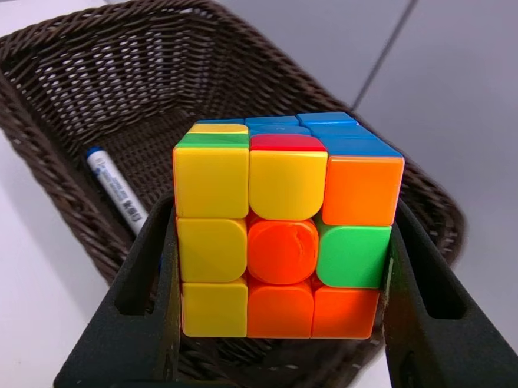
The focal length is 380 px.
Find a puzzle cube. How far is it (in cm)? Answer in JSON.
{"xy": [286, 155], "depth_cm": 10.0}
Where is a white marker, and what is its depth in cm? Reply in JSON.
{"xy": [111, 178], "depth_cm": 28.8}
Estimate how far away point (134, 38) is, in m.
0.309
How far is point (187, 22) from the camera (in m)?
0.326
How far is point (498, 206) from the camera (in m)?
0.229
